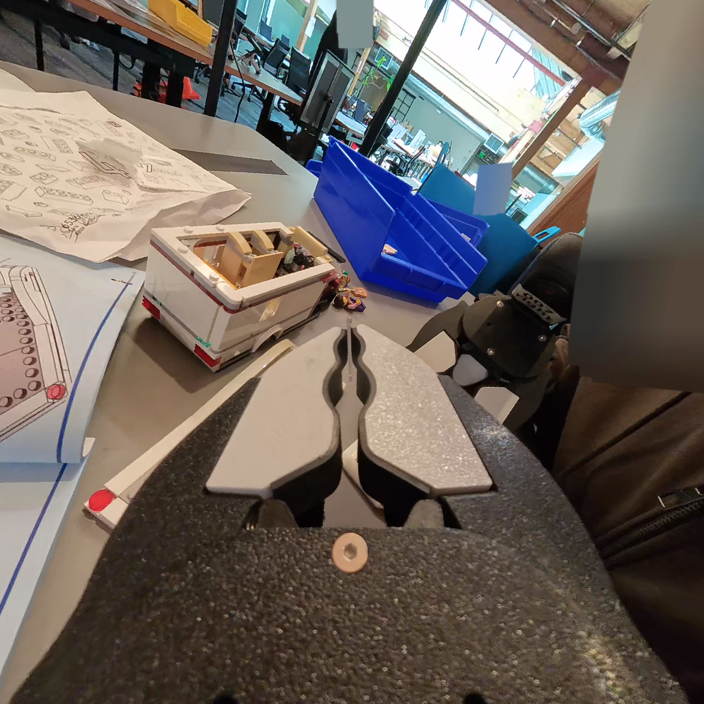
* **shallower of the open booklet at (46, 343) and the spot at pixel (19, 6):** the open booklet at (46, 343)
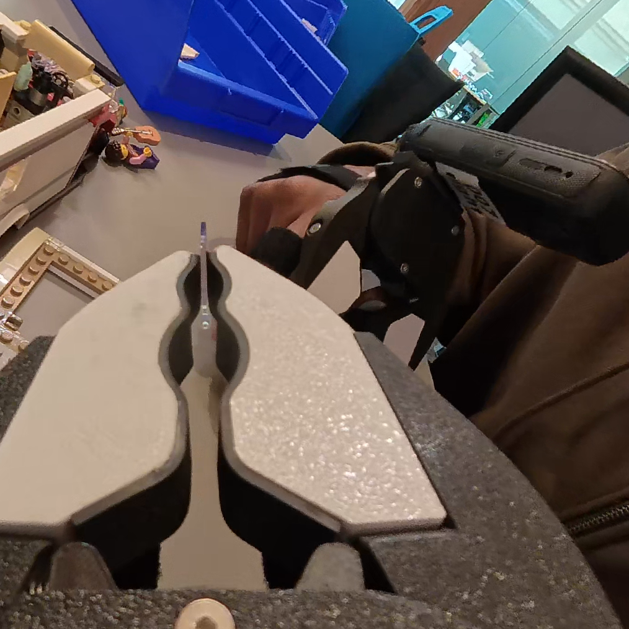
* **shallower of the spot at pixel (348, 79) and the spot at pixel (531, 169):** the spot at pixel (531, 169)
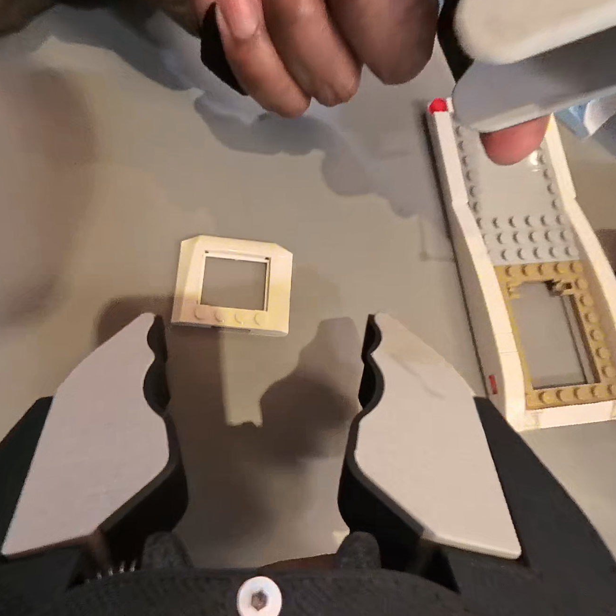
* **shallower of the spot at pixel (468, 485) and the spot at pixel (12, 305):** the spot at pixel (468, 485)
